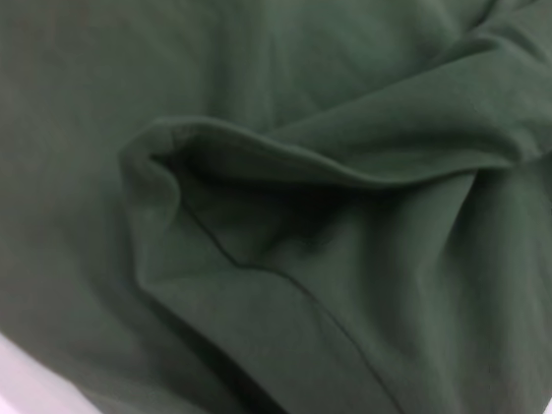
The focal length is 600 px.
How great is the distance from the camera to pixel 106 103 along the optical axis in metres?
0.249

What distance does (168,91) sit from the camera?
256mm

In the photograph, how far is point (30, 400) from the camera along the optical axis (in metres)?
0.205

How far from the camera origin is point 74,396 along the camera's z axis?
8.18 inches

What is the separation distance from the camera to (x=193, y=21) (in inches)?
10.65

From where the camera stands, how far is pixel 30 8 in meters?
0.256
